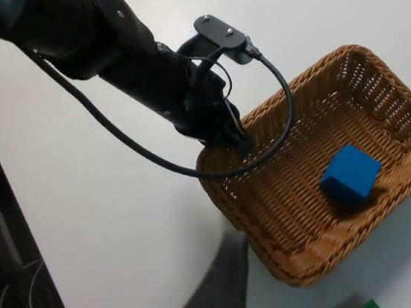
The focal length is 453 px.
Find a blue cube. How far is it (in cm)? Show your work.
Pixel: (351, 174)
Opposite edges: (337, 201), (364, 152)
Size in the image = sqrt((364 - 337)**2 + (201 - 152)**2) = 56 px
Physical size ~ 7.4 cm
Depth = focal length * physical size / size in the image = 453 * 7.4 / 56 = 59.9 cm
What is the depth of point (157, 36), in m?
0.738
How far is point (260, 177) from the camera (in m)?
0.610
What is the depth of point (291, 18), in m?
0.759
